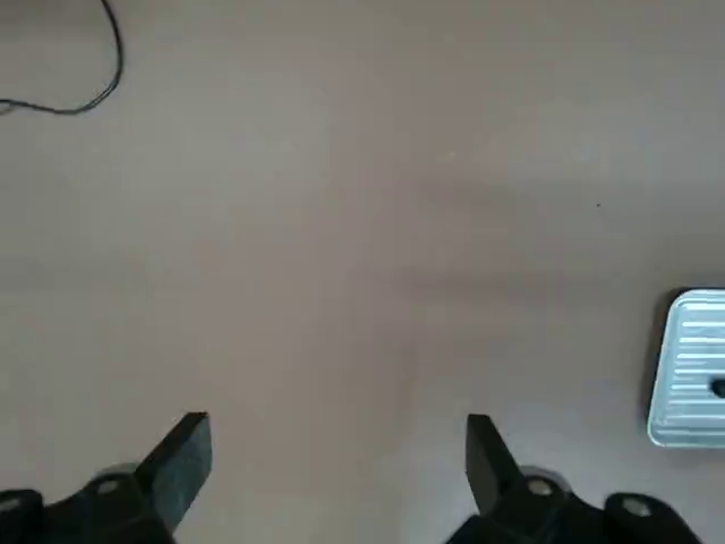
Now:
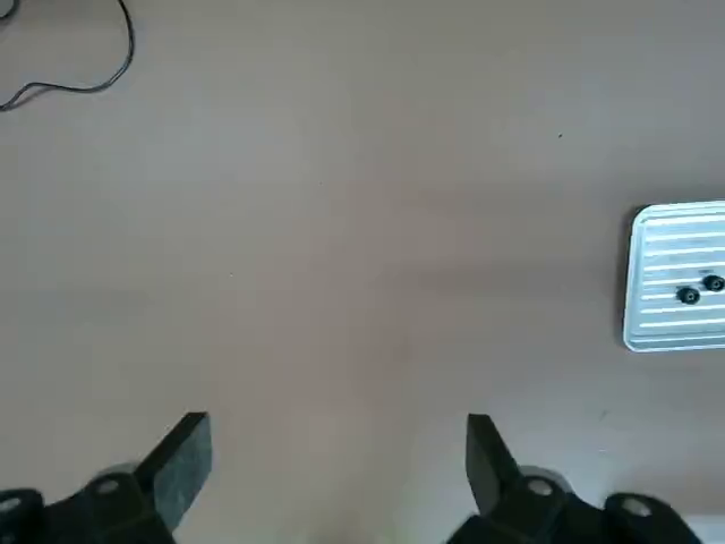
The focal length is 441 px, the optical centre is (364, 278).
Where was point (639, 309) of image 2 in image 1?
[668, 399]
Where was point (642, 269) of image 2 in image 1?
[676, 355]
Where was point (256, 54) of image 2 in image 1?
[264, 85]
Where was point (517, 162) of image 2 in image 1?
[548, 229]
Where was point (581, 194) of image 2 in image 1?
[616, 269]
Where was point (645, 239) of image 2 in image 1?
[681, 323]
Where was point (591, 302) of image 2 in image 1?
[615, 386]
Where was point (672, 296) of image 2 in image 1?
[705, 387]
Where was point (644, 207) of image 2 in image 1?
[683, 291]
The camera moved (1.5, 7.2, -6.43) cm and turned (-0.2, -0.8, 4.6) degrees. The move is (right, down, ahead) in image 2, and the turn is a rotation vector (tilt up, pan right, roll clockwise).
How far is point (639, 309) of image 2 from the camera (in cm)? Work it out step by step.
Same point in image 1: (668, 399)
Lens distortion: small
With the camera's turn undone = (668, 399) rotated by (0.2, 0.8, -4.6) degrees = (686, 373)
Shift in y = 373 - 309 = 64 px
Pixels from centre = 373 - 278 = 95 px
Depth = (focal length · move down - pixels from centre · move ahead) / shift = (441 · 7.2 - 95 · (-6.43)) / 64 = (3175.2 - (-610.85)) / 64 = 3786.05 / 64 = 59.2 cm
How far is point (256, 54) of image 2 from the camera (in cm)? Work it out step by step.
Same point in image 1: (264, 85)
Lens distortion: small
With the camera's turn undone = (264, 85) rotated by (0.2, 0.8, -4.6) degrees = (255, 92)
Shift in y = 92 - 54 = 38 px
Pixels from centre = 92 - 278 = -186 px
Depth = (focal length · move down - pixels from centre · move ahead) / shift = (441 · 7.2 - (-186) · (-6.43)) / 38 = (3175.2 - 1195.98) / 38 = 1979.22 / 38 = 52.1 cm
